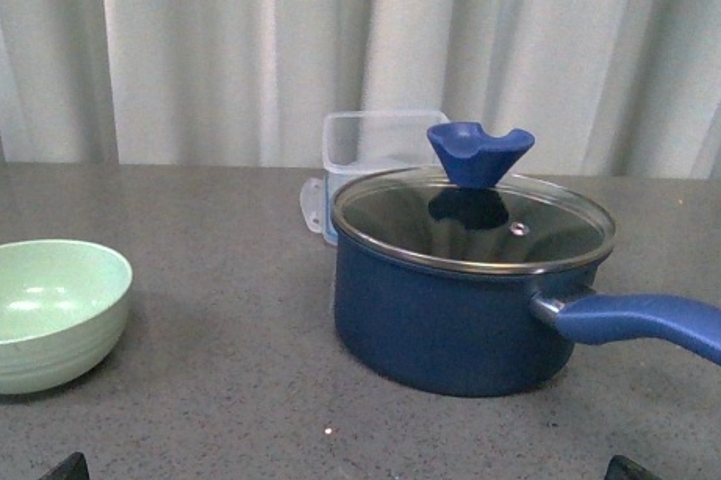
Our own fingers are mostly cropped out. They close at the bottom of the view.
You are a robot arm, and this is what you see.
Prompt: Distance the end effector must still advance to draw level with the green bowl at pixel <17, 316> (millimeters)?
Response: 302

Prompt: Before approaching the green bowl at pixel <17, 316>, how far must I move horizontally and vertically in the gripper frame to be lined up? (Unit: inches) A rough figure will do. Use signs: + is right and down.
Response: (-8, 5)

